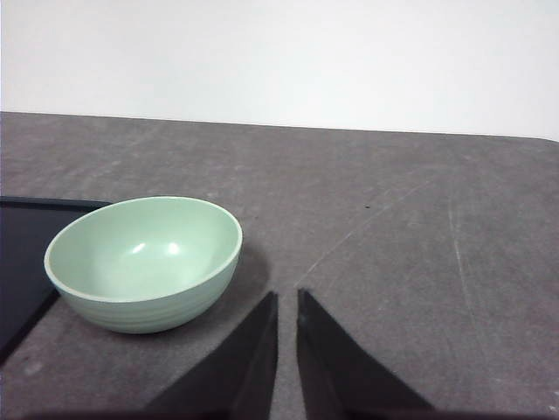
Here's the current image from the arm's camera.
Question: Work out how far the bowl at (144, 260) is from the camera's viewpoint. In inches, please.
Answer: 14.0 inches.

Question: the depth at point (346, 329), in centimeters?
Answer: 29.7 centimeters.

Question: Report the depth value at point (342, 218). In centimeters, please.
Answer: 44.1 centimeters.

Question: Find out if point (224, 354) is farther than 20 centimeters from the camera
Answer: Nope.

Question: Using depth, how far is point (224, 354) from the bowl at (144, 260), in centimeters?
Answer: 29.5 centimeters.

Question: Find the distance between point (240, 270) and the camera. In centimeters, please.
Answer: 35.8 centimeters.

